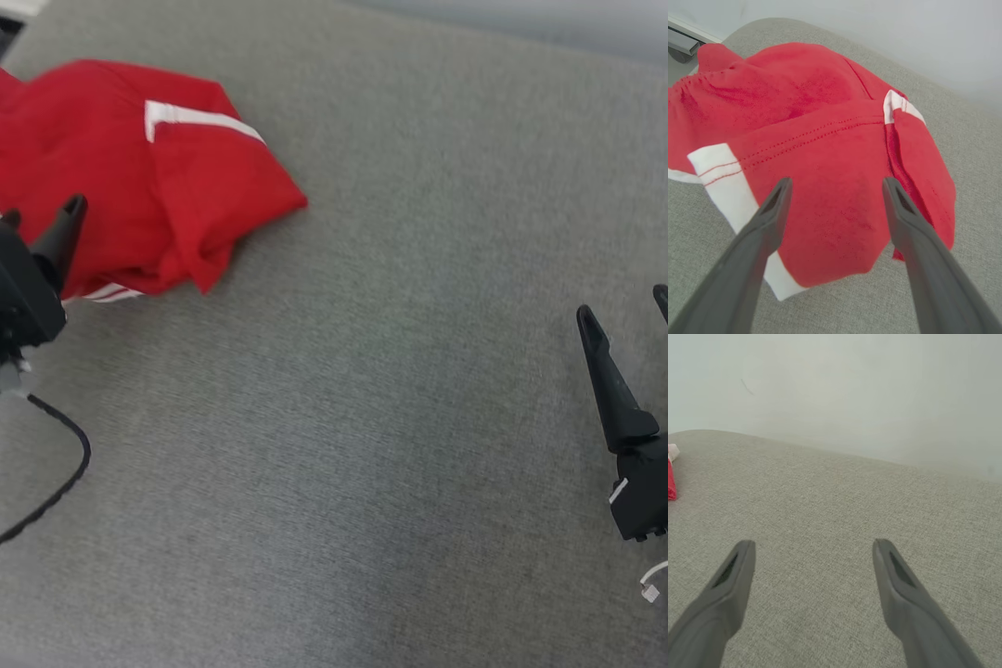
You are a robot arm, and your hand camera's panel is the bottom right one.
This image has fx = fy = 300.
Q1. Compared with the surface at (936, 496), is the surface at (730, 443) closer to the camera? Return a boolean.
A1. false

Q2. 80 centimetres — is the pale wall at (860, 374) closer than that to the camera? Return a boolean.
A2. true

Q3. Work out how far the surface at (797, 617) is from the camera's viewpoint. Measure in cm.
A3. 15.7 centimetres

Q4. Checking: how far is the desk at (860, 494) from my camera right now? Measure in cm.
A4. 25.4 centimetres

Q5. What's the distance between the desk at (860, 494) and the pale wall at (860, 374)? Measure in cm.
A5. 24.4 centimetres

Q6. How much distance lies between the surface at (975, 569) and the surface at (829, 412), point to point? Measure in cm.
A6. 37.7 centimetres

